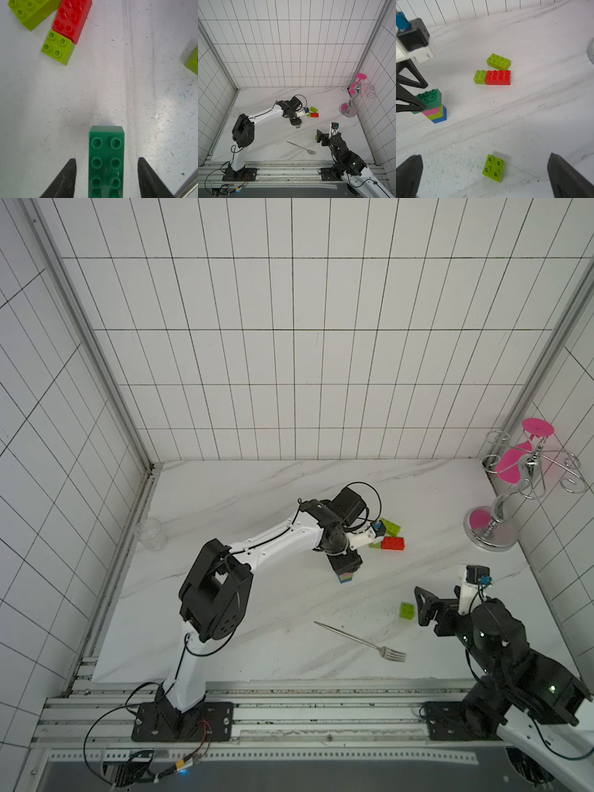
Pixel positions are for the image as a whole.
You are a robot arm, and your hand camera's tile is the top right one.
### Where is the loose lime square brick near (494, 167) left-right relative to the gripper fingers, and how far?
1.6 centimetres right.

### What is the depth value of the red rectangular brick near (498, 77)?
33.9 centimetres.

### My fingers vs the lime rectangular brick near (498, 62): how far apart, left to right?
3.7 centimetres right.

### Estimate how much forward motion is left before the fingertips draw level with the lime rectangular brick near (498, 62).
30.4 centimetres.

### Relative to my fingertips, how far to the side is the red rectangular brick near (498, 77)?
3.4 centimetres right.

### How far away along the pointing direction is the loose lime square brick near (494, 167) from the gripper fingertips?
8.4 centimetres.

